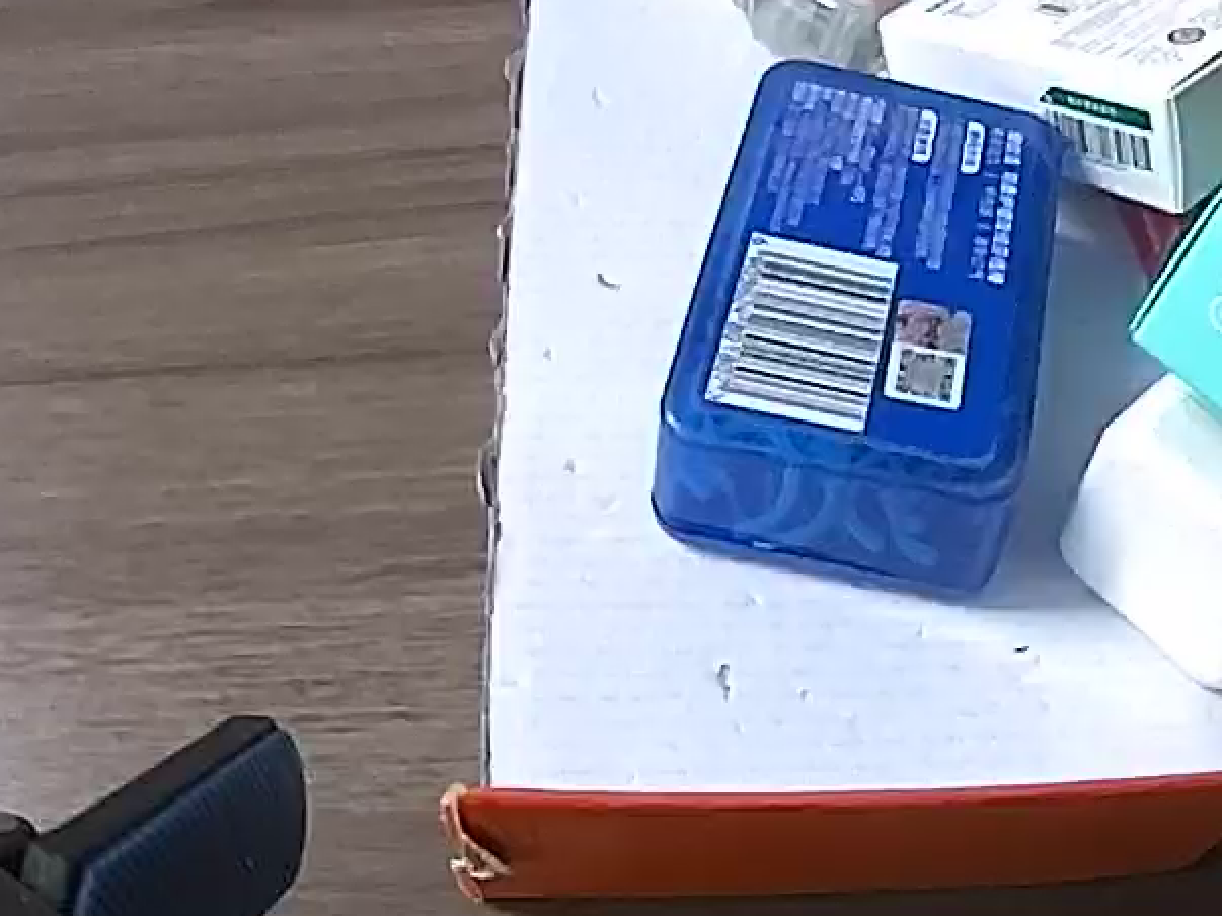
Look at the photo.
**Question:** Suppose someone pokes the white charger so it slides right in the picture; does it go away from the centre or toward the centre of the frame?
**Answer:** away from the centre

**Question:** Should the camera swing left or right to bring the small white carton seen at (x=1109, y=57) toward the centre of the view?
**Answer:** right

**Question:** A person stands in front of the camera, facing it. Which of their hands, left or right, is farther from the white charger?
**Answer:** right

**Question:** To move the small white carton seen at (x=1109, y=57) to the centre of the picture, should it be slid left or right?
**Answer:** left

